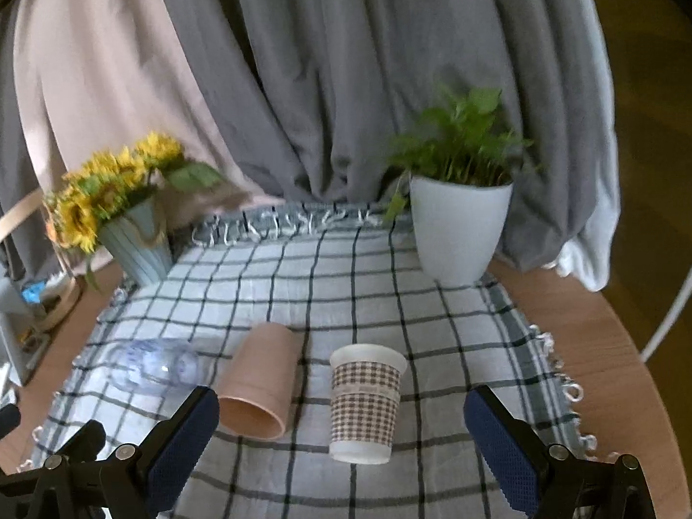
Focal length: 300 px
If the checked paper cup at x=367, y=404 were moved to the other side of the tan cup at x=261, y=379, which way would it travel in the picture, left or right? Format: JSON Answer: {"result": "left"}
As the camera sees it, on which side, left or right, is the tan cup at x=261, y=379 free to be touched without a sideways swipe also catching the checked paper cup at x=367, y=404? Format: JSON Answer: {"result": "left"}
Because of the white plant pot at x=458, y=229, which side of the frame is the safe lane, left or right? Format: JSON Answer: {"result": "left"}
Moving the white plant pot at x=458, y=229 which way, right or left, would make it less off-centre in the picture? Format: JSON Answer: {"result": "left"}
